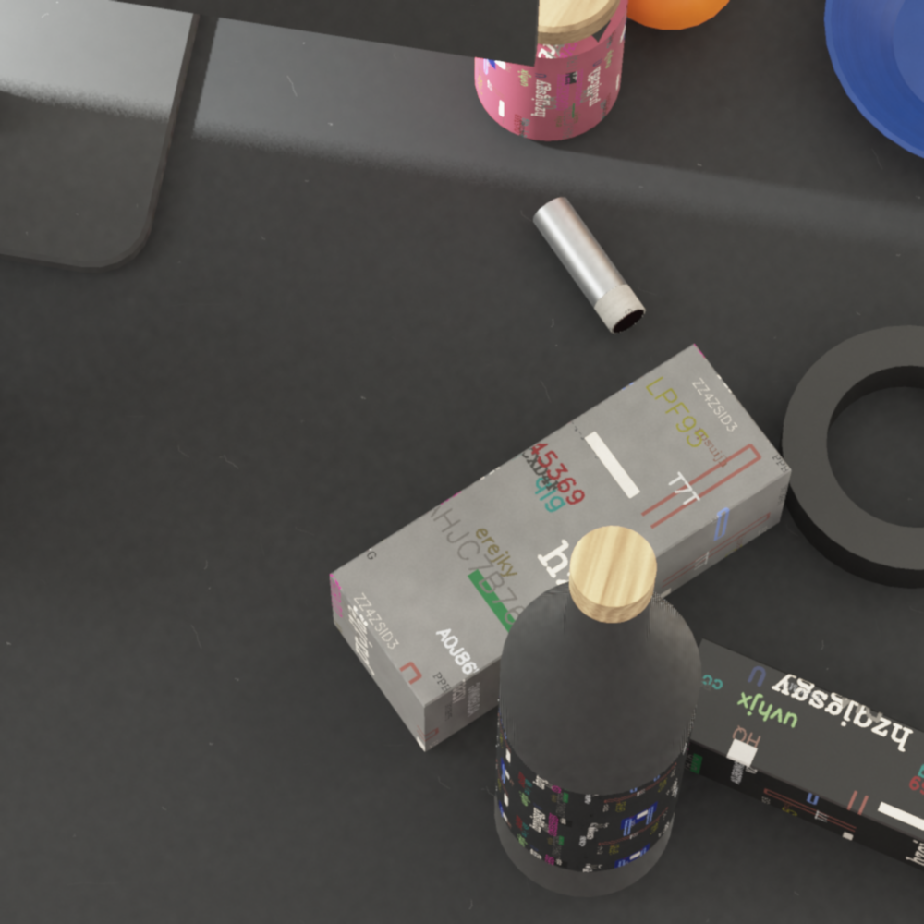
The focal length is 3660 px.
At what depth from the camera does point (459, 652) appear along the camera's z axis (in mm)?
1513

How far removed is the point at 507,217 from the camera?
5.434 ft

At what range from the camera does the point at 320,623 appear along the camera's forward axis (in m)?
1.584

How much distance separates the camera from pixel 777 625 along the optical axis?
1.584 meters

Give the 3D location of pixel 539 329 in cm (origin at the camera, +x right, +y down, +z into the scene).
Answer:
(3.4, -5.9, 163.6)

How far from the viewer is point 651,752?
1368 millimetres

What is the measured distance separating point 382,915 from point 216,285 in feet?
0.983

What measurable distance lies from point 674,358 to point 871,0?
23.0 cm

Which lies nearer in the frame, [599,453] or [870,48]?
[599,453]

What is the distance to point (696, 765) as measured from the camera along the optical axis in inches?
61.00

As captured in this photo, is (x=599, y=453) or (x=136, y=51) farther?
(x=136, y=51)

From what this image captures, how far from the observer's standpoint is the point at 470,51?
155.8 cm

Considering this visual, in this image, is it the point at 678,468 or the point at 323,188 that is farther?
the point at 323,188

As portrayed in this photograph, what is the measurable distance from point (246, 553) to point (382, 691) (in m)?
0.087

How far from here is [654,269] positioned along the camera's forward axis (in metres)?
1.647

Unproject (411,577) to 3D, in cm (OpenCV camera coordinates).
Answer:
(-2.1, 4.8, 152.5)

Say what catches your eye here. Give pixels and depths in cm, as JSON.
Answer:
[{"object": "battery", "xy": [589, 265], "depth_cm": 162.8}]

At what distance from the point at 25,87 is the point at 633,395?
1.073 ft
